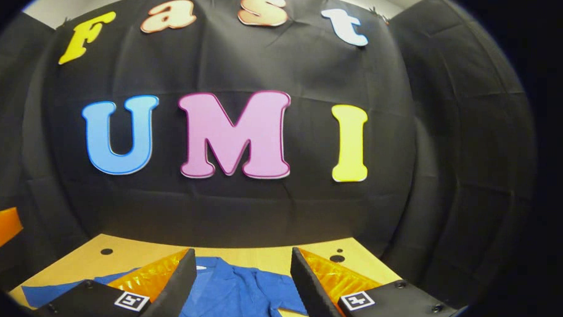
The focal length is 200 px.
From this vantage point, how far off is point (327,134)? Give it in cm. Tell me briefly.
Along the camera's viewing axis, point (327,134) is 23.3 centimetres out.
Compute the norm of the vector from point (375,230) to point (354,87). Give it in cm. Tell me briefly.
A string stretched from point (375,230) to point (354,87) would measure 24.9 centimetres.
Give me the range from the camera to point (331,224). Give it in cm. Tell me briefly.
Seen from the camera, point (331,224) lies at a depth of 25.2 centimetres.
